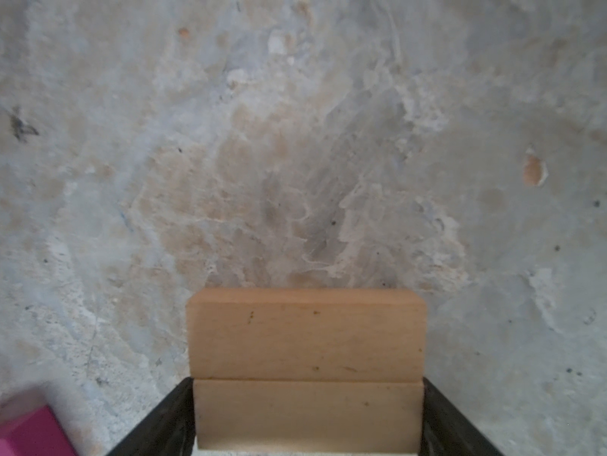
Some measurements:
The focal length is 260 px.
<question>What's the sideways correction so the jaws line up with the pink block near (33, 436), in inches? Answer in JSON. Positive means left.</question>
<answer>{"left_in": 3.9}</answer>
